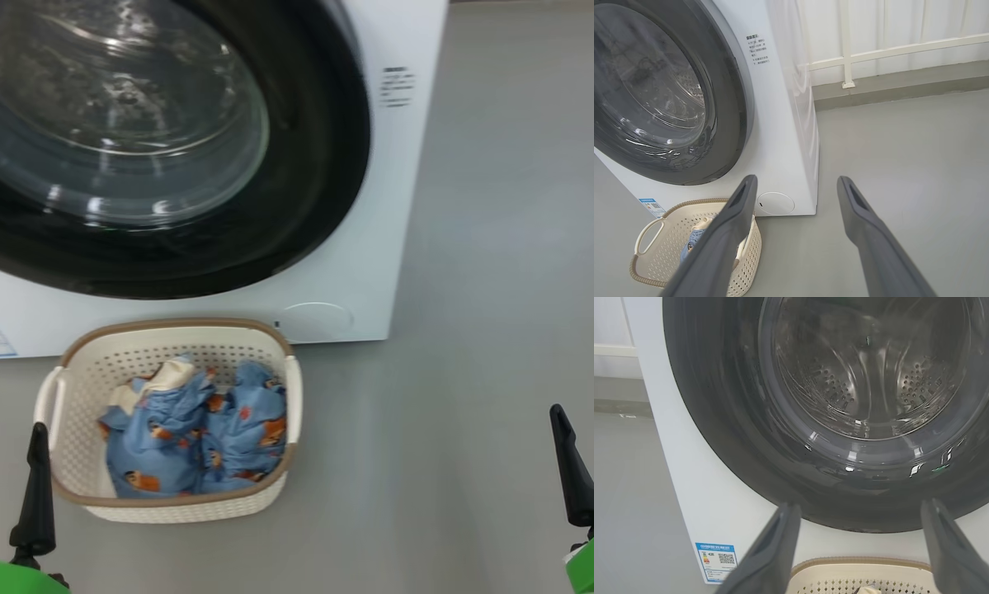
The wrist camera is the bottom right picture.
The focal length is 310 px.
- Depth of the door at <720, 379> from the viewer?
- ~38.9 cm
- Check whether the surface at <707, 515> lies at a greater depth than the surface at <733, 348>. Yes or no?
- yes
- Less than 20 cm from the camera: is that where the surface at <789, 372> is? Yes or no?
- no
